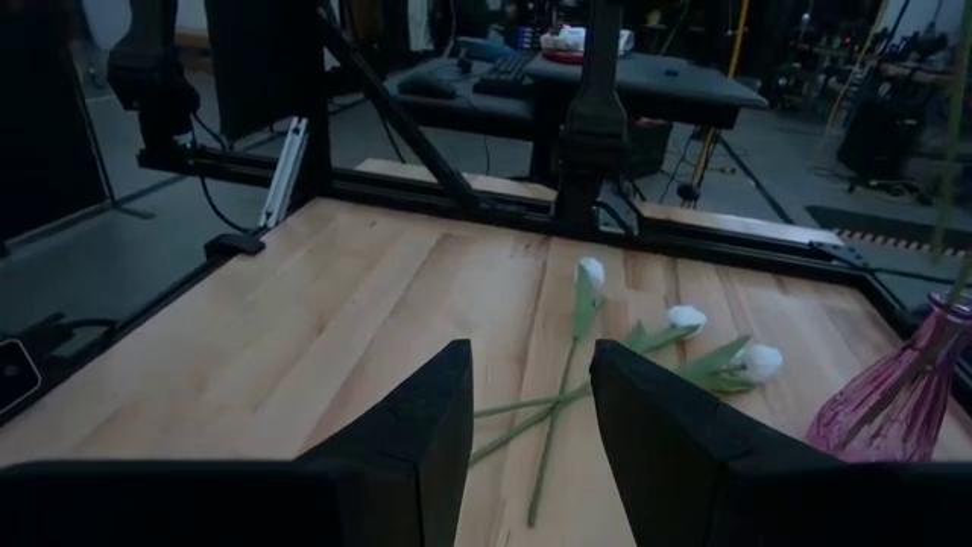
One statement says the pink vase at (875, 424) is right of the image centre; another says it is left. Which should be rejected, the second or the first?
the second

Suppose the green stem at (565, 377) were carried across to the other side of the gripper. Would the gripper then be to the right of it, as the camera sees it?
yes

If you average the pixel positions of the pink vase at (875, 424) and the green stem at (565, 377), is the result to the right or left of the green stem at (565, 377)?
right

